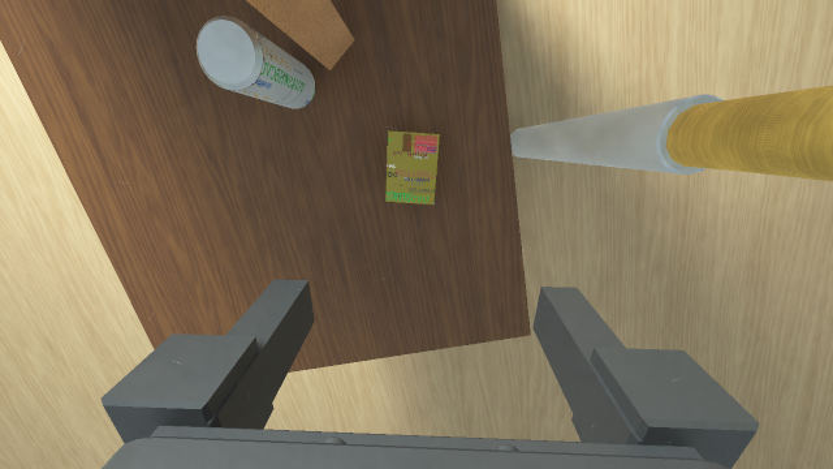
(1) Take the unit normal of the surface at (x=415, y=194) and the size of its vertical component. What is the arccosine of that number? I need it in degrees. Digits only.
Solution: 0
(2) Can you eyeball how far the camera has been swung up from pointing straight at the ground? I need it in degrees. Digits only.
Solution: 16
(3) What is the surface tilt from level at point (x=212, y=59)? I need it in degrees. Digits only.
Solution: 0
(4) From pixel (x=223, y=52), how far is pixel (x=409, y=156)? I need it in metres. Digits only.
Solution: 0.195
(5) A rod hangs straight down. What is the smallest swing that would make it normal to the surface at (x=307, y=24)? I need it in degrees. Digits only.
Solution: 90
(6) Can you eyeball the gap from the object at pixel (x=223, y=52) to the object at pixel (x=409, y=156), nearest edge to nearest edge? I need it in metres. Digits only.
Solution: 0.100
